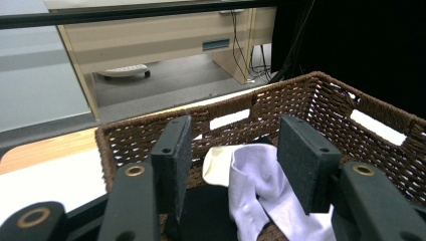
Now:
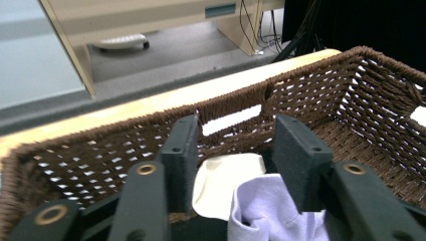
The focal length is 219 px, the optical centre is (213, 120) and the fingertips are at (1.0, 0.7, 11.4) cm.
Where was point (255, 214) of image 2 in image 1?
[246, 173]
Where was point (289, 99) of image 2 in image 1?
[269, 106]
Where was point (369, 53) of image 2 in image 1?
[321, 76]
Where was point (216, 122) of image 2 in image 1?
[219, 119]
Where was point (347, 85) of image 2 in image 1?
[310, 98]
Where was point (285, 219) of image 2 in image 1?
[264, 173]
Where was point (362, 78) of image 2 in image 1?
[319, 93]
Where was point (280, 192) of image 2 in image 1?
[261, 156]
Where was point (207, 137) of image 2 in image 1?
[212, 130]
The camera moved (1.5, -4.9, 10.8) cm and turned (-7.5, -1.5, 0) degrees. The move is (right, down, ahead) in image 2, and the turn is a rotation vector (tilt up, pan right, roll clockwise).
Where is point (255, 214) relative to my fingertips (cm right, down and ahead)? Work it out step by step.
In image 1: (246, 173)
Lens distortion: small
Corrected for the turn = (246, 173) rotated by (7.5, 1.5, 0) degrees = (251, 144)
Parallax in y = 144 - 214 = -70 px
Pixels from centre = 144 - 120 = 24 px
Depth = (focal length · move down - pixels from centre · move ahead) / parallax = (219 · (-4.9) - 24 · 10.8) / (-70) = (-1073.1 - 259.2) / (-70) = -1332.3 / (-70) = 19.0 cm
Right of the camera = (x - centre x) · depth / focal length = (255 - 213) · 19.0 / 219 = 3.6 cm
Down from the camera = (y - centre y) · depth / focal length = (214 - 120) · 19.0 / 219 = 8.2 cm
Offset = (right, down, depth) - fingertips = (3.6, 8.2, 19.0) - (1.0, 0.7, 11.4) = (2.6, 7.5, 7.6) cm
Would closing now pinch that exact spot? no
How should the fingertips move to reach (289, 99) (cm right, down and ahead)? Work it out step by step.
In image 1: (269, 106)
Lens distortion: small
Corrected for the turn = (269, 106) rotated by (7.5, 1.5, 0) degrees = (276, 77)
Parallax in y = 77 - 99 = -22 px
Pixels from centre = 77 - 120 = -43 px
Depth = (focal length · move down - pixels from centre · move ahead) / parallax = (219 · (-4.9) - (-43) · 10.8) / (-22) = (-1073.1 - (-464.4)) / (-22) = -608.7 / (-22) = 27.7 cm
Right of the camera ≈ 9.8 cm
Down from the camera ≈ -2.6 cm
Offset = (right, down, depth) - fingertips = (9.8, -2.6, 27.7) - (1.0, 0.7, 11.4) = (8.8, -3.3, 16.3) cm
Would closing now pinch that exact spot? no
